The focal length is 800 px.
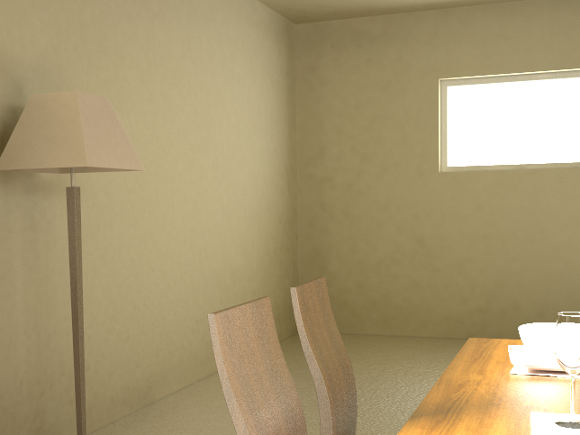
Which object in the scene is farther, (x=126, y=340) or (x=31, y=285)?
(x=126, y=340)

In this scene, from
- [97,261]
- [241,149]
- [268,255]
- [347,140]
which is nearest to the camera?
[97,261]

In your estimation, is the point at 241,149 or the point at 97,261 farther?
the point at 241,149

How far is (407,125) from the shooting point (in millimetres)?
7480

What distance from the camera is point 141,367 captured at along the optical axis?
16.2 ft

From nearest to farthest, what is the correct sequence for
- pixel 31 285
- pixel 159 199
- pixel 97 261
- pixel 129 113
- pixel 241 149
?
pixel 31 285 < pixel 97 261 < pixel 129 113 < pixel 159 199 < pixel 241 149

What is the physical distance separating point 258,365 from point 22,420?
2337 millimetres

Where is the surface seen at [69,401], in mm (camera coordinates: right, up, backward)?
(-1180, -984, -4197)

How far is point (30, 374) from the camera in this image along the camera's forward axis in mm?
3887

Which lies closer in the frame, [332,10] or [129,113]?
[129,113]

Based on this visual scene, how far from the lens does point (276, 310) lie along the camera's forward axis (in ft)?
23.7

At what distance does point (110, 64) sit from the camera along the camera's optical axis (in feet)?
15.3

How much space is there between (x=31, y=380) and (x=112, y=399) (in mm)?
784

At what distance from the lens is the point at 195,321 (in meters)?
5.66

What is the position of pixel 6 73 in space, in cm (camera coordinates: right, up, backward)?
(-134, 68, -378)

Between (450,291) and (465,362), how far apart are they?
5145mm

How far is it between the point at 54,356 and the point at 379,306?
409 cm

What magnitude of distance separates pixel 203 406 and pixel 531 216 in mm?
3648

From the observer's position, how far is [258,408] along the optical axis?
6.05 ft

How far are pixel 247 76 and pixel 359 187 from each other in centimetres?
167

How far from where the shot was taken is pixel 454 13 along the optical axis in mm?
7329

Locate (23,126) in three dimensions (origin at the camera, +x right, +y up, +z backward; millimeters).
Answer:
(-1207, 412, -3611)

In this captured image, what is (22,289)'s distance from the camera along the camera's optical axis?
3846 millimetres
